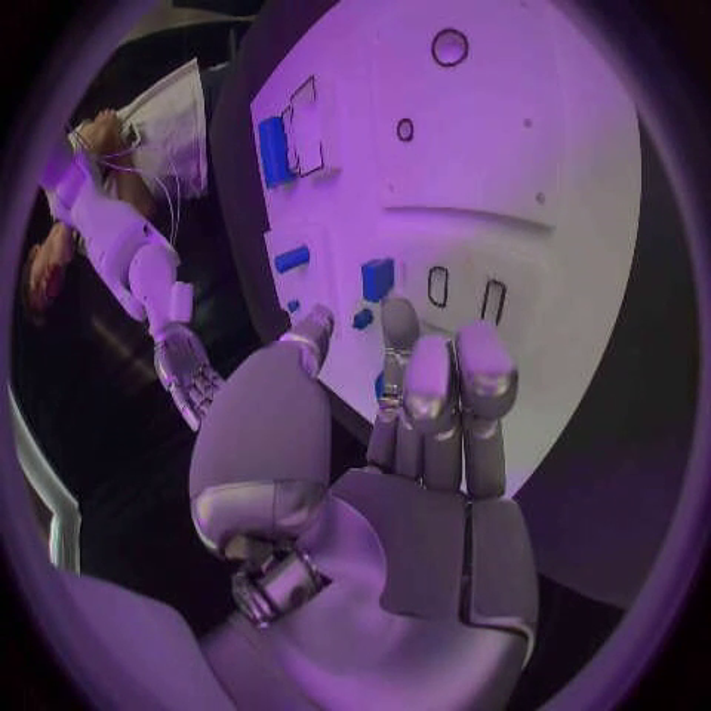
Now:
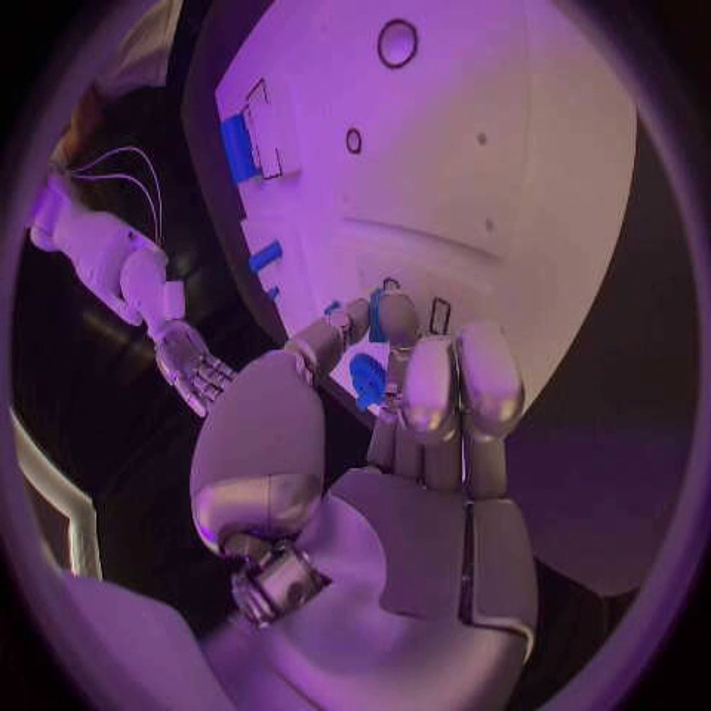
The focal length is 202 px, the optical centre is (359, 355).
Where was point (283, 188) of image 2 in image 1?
[318, 190]
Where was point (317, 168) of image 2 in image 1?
[361, 161]
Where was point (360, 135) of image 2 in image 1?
[413, 124]
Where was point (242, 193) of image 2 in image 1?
[268, 203]
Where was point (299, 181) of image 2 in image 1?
[338, 180]
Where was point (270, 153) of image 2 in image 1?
[312, 148]
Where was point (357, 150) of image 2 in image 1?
[409, 137]
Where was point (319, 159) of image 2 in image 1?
[363, 152]
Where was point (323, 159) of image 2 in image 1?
[368, 152]
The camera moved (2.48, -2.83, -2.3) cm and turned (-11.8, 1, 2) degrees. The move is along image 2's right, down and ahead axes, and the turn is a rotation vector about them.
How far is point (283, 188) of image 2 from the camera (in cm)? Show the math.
Match in image 1: (318, 190)
Lens distortion: too large to triangulate
Estimated depth ≈ 15.4 cm
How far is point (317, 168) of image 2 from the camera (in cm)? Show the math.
Match in image 1: (361, 161)
Lens distortion: too large to triangulate
Estimated depth ≈ 11.8 cm
